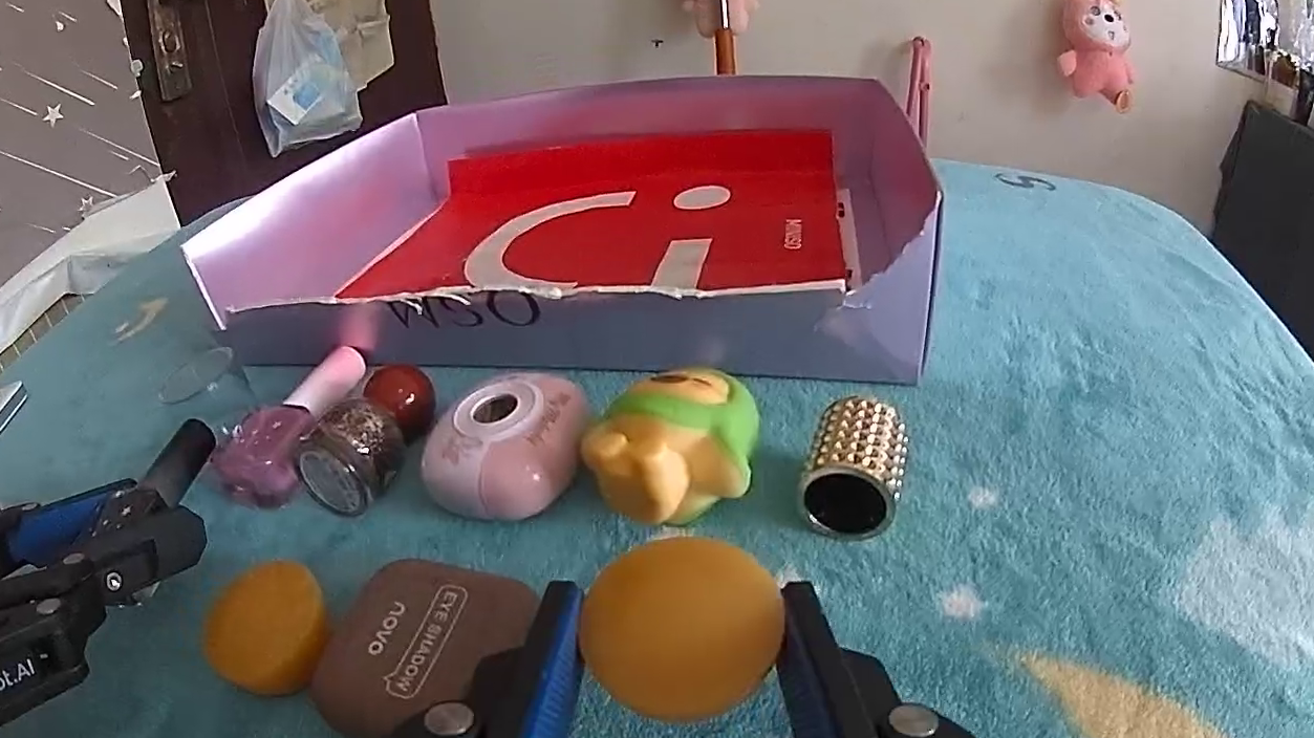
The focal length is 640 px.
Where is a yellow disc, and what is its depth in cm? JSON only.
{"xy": [682, 644], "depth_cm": 10.6}
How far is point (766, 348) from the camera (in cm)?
20.2
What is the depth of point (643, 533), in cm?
16.7
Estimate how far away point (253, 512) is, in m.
0.185
